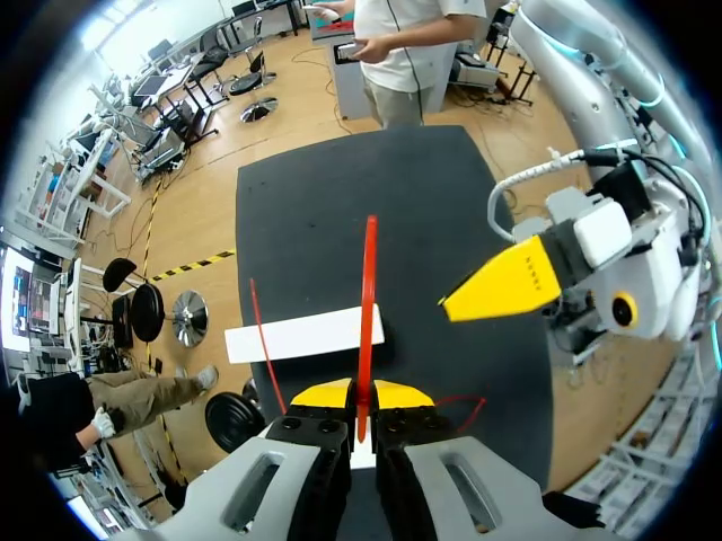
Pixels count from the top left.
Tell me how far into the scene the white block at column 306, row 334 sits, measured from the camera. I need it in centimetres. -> approximately 36.7 cm
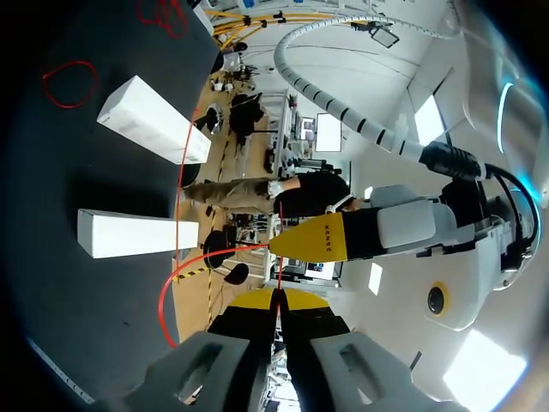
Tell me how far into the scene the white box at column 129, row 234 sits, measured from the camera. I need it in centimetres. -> approximately 21.5 cm
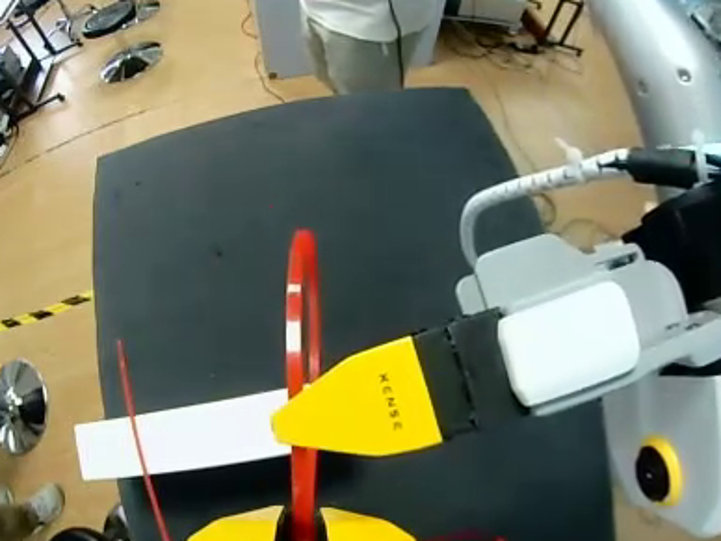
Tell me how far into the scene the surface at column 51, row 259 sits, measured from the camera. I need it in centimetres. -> approximately 128.0 cm
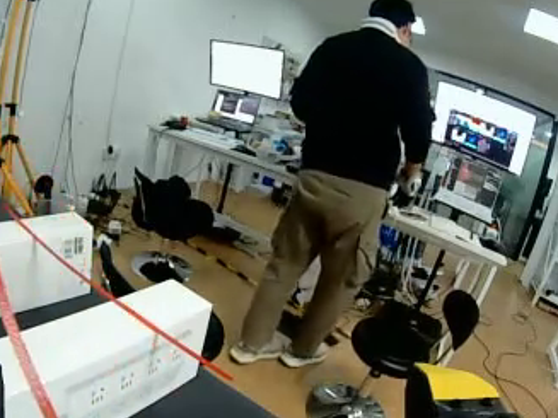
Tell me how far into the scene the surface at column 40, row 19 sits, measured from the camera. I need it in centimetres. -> approximately 184.0 cm
